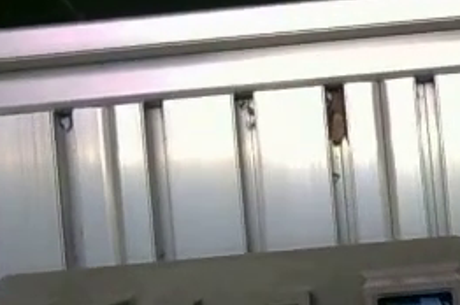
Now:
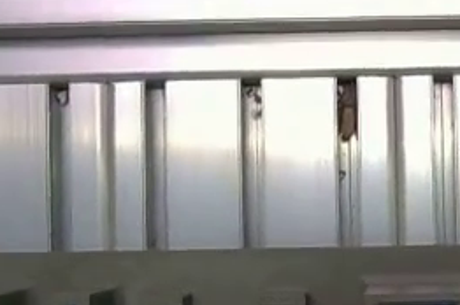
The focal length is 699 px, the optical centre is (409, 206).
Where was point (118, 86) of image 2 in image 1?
[118, 109]
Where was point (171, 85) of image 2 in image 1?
[168, 103]
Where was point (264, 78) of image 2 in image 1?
[255, 90]
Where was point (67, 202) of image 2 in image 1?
[78, 222]
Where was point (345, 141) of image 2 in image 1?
[336, 145]
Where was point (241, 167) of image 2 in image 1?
[240, 177]
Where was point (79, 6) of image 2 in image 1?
[76, 35]
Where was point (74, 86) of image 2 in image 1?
[77, 112]
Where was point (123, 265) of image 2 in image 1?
[135, 277]
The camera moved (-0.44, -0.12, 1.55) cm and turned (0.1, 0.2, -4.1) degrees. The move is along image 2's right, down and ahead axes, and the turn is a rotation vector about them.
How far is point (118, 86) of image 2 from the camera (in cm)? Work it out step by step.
In image 1: (118, 109)
Lens distortion: small
Without the rotation = (118, 109) rotated by (-0.1, -0.2, 4.1) degrees = (123, 89)
Shift in x = 123 - 118 = 5 px, too small to triangulate
Depth ≈ 28.8 cm
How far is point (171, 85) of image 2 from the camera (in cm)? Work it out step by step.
In image 1: (168, 103)
Lens distortion: small
Without the rotation = (168, 103) rotated by (-0.1, -0.2, 4.1) degrees = (173, 87)
Shift in x = 173 - 171 = 2 px, too small to triangulate
Depth ≈ 28.8 cm
